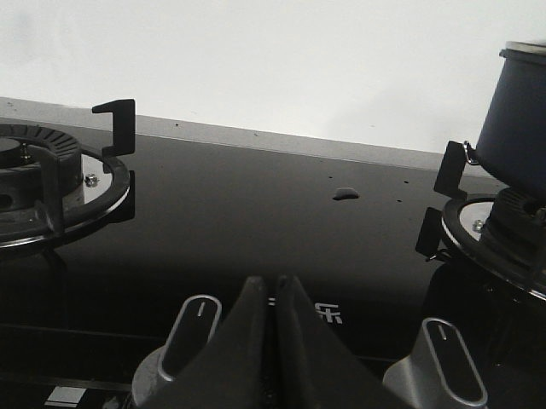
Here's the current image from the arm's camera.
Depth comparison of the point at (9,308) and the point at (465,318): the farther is the point at (465,318).
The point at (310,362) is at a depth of 6.5 cm.
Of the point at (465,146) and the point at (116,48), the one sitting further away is the point at (116,48).
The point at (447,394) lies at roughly 13.8 cm from the camera.
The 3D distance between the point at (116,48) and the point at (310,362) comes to 52.5 cm.
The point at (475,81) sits 53.6 cm from the camera.
